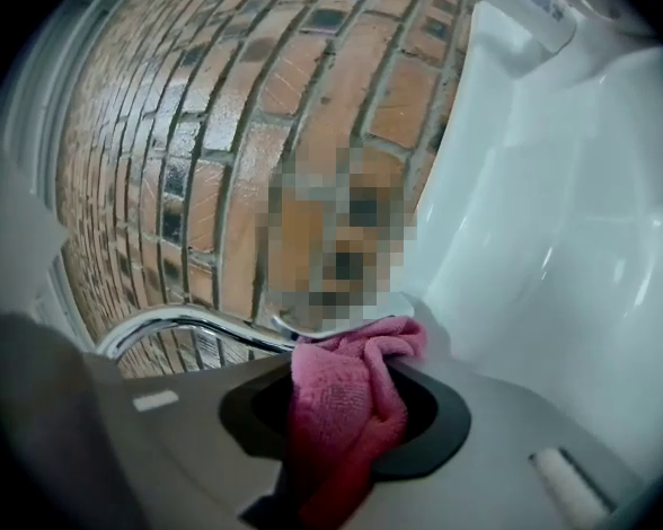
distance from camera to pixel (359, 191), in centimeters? 15.6 cm.
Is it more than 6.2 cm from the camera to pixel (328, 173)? Yes.
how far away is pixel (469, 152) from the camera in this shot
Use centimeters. 10.6 cm.
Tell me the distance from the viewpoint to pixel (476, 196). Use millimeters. 105 mm.
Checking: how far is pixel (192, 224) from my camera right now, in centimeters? 18.7 cm.
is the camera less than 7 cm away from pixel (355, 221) No.
